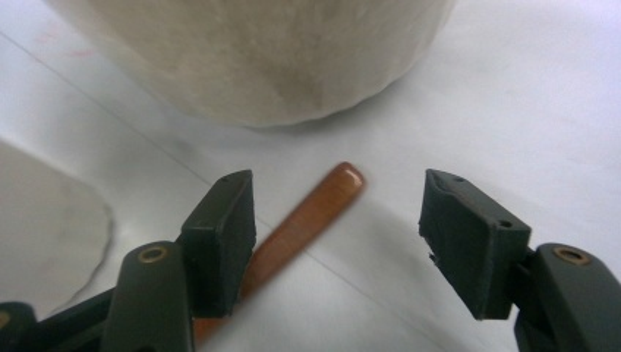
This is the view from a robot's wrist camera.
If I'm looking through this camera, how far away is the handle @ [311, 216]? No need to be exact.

13 cm

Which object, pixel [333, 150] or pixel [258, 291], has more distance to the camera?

Pixel [333, 150]

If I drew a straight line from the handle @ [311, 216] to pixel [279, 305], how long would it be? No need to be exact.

4 cm

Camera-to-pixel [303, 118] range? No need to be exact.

13 cm

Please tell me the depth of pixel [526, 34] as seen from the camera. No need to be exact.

16 cm

